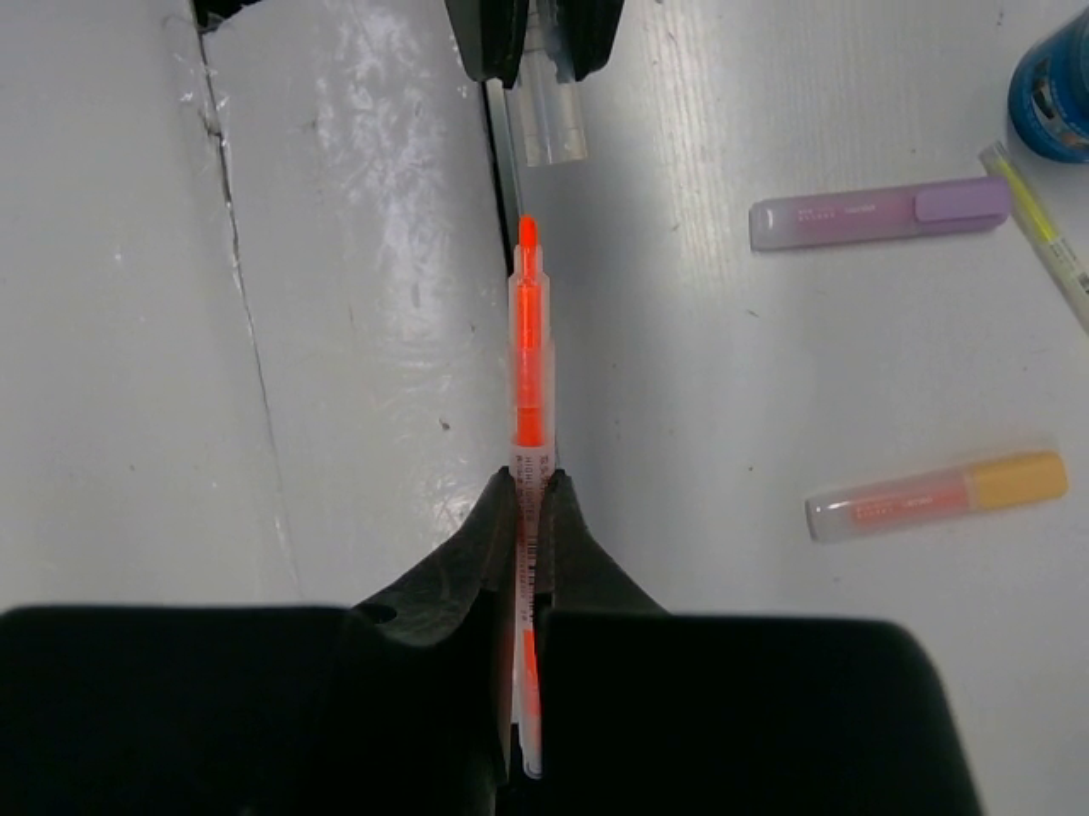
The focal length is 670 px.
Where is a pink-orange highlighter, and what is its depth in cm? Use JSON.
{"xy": [1026, 476], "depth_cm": 31.7}
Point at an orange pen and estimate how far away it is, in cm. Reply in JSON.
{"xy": [531, 335], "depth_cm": 12.3}
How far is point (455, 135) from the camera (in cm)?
34.1
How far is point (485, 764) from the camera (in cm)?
7.0
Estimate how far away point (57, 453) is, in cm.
39.3
